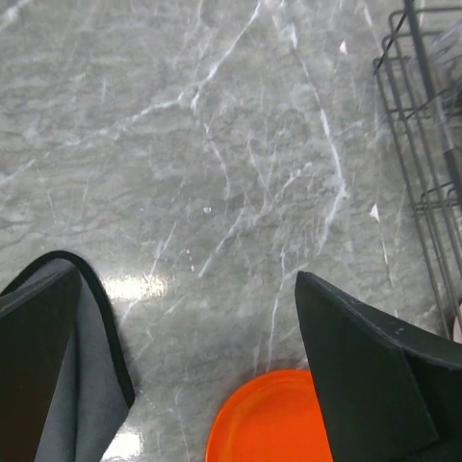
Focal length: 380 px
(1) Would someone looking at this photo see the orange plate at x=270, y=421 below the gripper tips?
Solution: Yes.
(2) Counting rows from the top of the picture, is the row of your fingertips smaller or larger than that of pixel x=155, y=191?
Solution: The row number is larger for the fingertips.
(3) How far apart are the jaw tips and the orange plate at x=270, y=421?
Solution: 9.8 in away.
